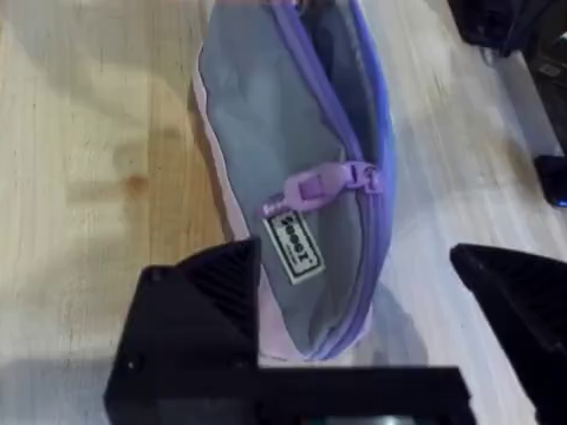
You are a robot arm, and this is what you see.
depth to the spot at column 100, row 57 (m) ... 0.291
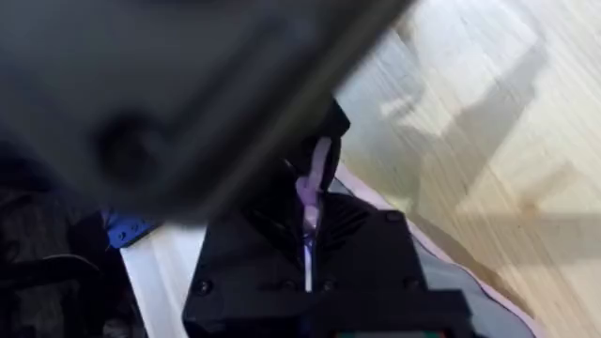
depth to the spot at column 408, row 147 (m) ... 0.286
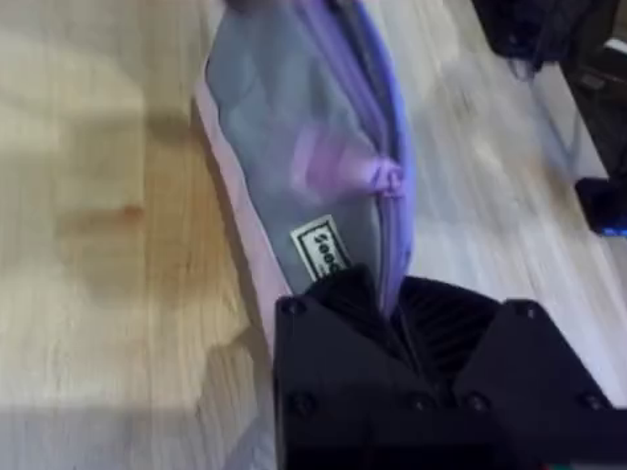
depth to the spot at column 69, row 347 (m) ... 0.225
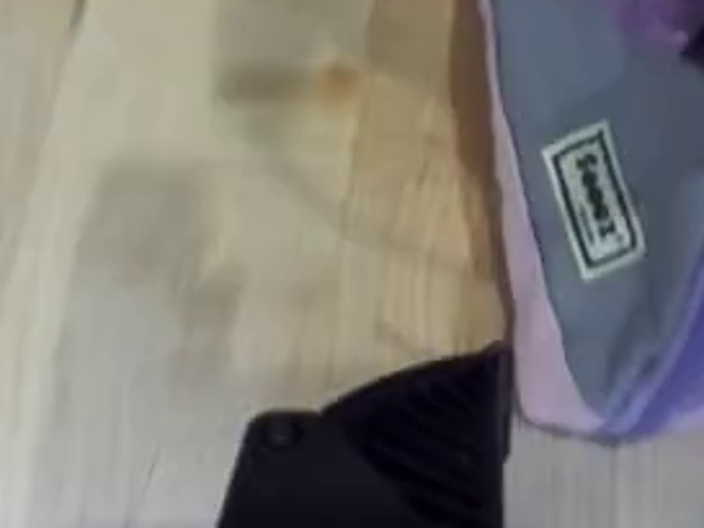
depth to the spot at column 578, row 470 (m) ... 0.278
